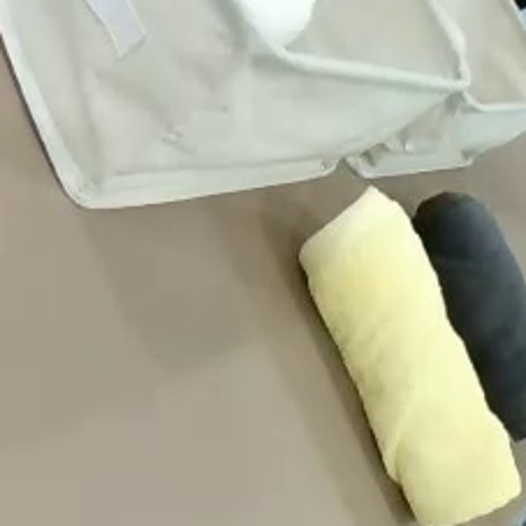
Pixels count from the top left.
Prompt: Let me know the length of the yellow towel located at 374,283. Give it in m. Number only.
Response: 0.210

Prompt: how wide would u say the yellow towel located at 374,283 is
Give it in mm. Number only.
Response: 74

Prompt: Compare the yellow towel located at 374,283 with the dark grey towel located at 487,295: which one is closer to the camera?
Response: yellow towel

